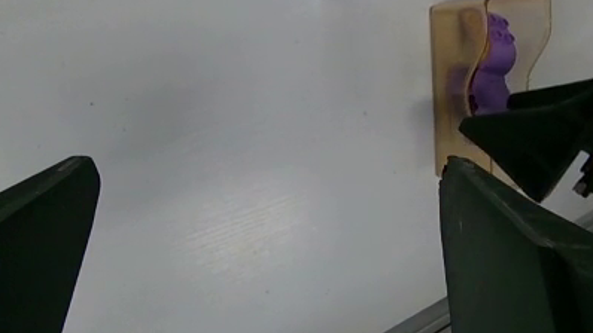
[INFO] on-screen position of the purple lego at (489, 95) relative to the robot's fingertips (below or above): above
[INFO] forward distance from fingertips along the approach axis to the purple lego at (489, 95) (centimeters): 24.5
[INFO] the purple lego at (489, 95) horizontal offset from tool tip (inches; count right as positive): +7.4
